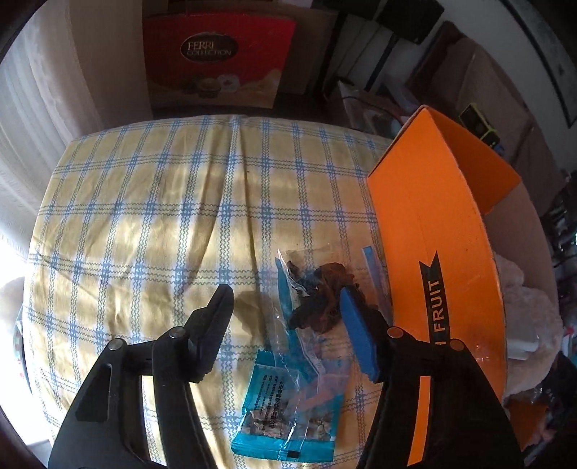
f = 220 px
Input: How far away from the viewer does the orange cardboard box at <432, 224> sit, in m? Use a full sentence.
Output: Along the camera's viewing axis, the orange cardboard box at <432, 224> is 0.113 metres out.
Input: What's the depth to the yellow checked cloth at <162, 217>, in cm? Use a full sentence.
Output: In camera coordinates, the yellow checked cloth at <162, 217> has a depth of 13.9 centimetres.
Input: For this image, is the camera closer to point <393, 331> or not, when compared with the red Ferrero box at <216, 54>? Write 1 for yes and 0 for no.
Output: 1
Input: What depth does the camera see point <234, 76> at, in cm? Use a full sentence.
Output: Measured from the camera, point <234, 76> is 38.9 centimetres away.
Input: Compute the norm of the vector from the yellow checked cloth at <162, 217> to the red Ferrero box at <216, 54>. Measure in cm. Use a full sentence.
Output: A straight line from the yellow checked cloth at <162, 217> to the red Ferrero box at <216, 54> would be 40.0 centimetres long.
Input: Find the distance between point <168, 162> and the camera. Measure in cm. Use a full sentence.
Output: The depth of point <168, 162> is 15.7 centimetres.
